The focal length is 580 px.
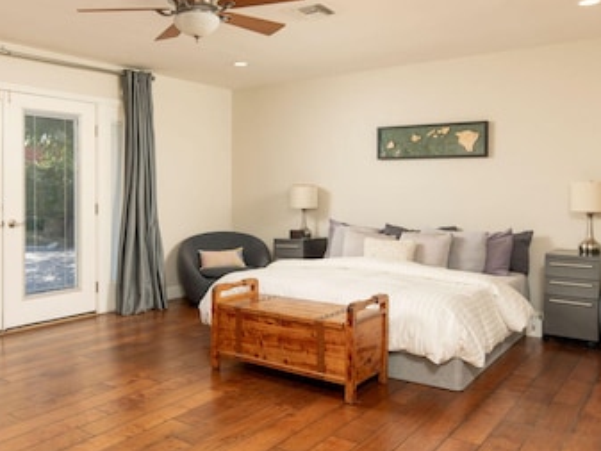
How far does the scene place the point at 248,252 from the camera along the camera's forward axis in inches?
269

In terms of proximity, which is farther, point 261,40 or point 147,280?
point 147,280

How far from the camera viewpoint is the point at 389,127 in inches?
244

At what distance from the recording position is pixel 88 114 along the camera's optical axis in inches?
222

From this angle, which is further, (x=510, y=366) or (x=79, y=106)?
(x=79, y=106)

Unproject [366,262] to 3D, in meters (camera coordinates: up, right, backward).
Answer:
(-0.31, 0.55, -5.03)

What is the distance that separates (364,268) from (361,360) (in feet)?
4.40

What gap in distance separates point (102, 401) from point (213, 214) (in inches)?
154

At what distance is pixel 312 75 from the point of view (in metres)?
6.60

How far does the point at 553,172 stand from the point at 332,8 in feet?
8.79

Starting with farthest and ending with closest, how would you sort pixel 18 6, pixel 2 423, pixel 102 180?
pixel 102 180
pixel 18 6
pixel 2 423

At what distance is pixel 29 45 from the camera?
4982 mm

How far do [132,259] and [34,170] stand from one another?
137 centimetres

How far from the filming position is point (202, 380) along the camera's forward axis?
157 inches

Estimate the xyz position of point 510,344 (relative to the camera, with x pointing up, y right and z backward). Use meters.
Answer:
(-0.95, 1.69, -4.92)

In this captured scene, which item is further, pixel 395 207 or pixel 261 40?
pixel 395 207

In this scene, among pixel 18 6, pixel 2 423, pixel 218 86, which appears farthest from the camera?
pixel 218 86

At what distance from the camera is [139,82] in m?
5.94

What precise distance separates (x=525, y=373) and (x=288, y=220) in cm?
347

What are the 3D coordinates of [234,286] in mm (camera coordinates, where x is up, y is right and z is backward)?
(-440, -501, -4329)

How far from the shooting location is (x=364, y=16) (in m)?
4.27

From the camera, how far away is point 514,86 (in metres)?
5.48

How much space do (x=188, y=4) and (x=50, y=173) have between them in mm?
2978
